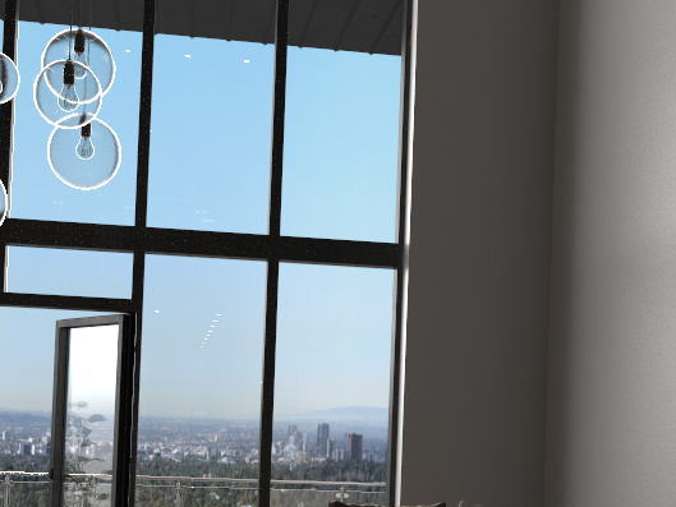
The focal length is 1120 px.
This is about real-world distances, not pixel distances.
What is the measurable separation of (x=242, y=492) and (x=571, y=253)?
2593 mm

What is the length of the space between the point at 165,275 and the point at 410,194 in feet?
5.47

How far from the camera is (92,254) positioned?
722cm

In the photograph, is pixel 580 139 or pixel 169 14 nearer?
pixel 580 139

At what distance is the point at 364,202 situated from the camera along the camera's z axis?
7561mm

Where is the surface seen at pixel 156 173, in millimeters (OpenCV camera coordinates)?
(-1172, -509, 7370)

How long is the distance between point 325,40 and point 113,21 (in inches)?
54.4

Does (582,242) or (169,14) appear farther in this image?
(169,14)

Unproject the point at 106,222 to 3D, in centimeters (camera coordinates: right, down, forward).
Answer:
(-148, -19, 727)

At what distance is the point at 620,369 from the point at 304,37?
10.2 feet

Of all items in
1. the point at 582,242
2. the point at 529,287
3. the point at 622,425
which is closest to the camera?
the point at 622,425

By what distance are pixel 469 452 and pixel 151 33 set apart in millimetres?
3370

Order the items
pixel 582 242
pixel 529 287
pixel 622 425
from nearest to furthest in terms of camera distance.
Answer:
pixel 622 425, pixel 582 242, pixel 529 287

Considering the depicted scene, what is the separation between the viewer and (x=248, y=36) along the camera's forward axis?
7607 mm

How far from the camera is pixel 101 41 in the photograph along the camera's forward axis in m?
3.50

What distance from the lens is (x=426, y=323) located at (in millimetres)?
7221

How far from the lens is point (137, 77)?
745 cm

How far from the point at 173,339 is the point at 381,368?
1383mm

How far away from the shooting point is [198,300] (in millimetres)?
7282

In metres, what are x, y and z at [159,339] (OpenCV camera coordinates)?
(-1.15, 0.55, 7.20)

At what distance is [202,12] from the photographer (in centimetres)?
758

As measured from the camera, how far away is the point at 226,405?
7206 millimetres
